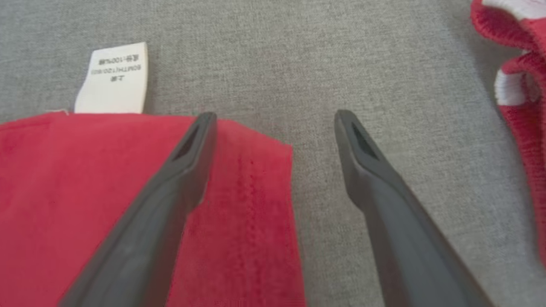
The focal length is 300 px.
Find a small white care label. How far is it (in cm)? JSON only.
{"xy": [112, 94], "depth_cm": 12.1}
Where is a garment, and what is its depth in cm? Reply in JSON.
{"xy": [17, 190], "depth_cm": 11.6}
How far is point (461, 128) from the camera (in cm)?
13.3
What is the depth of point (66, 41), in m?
0.140
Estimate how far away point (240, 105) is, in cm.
13.1
